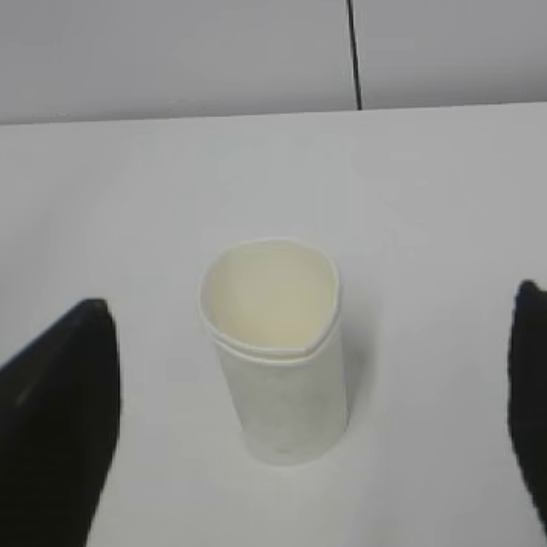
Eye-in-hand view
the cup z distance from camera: 37.3 centimeters
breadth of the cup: 5.4 centimeters
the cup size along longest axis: 10.6 centimeters
